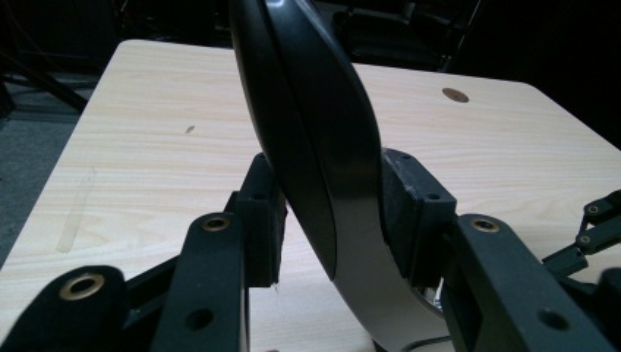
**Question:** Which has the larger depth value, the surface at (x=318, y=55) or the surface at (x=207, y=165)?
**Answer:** The surface at (x=207, y=165).

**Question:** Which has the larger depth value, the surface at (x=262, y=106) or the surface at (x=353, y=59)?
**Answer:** The surface at (x=353, y=59).

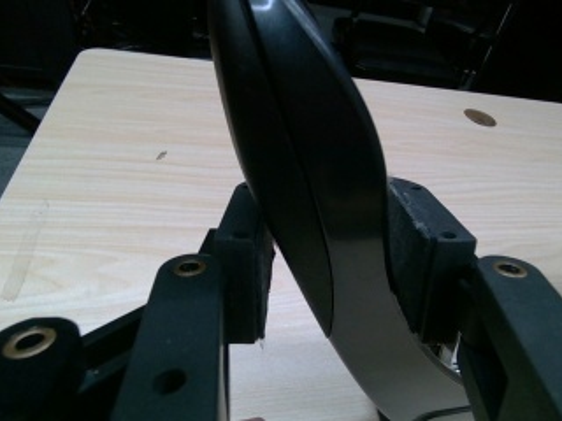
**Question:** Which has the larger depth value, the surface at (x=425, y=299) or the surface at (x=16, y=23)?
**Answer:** The surface at (x=16, y=23).

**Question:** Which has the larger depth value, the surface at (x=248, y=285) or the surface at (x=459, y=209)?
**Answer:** The surface at (x=459, y=209).

